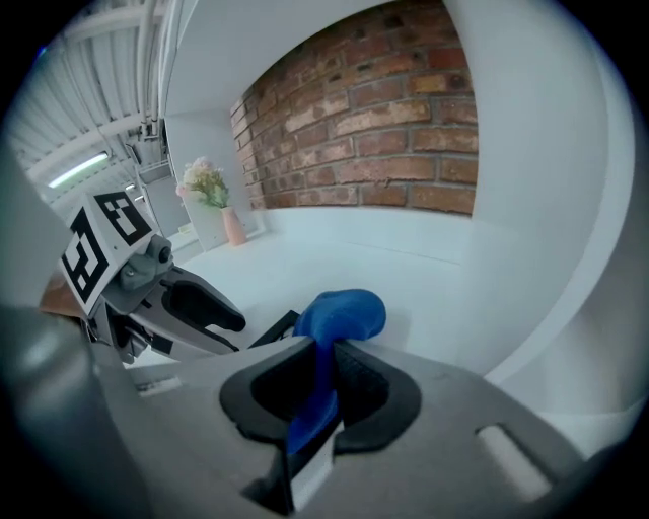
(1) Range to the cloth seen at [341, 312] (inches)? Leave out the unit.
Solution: 4.4
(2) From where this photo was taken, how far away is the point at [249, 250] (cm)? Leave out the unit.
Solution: 41.2
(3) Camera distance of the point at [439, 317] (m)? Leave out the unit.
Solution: 0.148
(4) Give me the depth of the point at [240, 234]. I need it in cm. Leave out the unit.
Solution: 46.7
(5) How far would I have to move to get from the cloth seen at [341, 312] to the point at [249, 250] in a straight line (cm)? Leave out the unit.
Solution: 38.1
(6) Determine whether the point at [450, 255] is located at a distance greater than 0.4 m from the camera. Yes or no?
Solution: No
